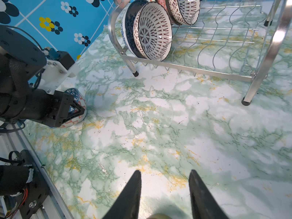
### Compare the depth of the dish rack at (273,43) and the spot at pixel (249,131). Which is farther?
the spot at pixel (249,131)

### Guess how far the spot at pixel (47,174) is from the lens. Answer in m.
about 0.364 metres

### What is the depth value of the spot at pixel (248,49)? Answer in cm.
about 27.1 centimetres

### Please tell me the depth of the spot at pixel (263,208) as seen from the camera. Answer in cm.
about 16.8 centimetres

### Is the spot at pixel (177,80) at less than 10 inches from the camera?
nope

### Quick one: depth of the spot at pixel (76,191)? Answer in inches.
about 12.1 inches

